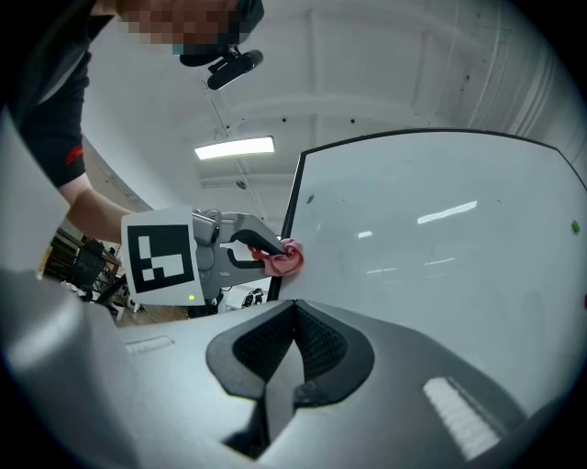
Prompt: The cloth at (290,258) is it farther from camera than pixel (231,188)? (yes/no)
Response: No.

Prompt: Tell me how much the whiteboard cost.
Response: I can't tell what the whiteboard cost from a photo.

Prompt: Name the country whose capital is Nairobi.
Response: Nairobi is the capital of Kenya.

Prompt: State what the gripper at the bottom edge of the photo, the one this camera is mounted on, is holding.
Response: It doesn't appear to be holding anything.

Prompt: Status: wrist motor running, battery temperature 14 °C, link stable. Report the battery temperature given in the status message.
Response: 14 °C

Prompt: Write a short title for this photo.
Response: Two Grippers by a Whiteboard

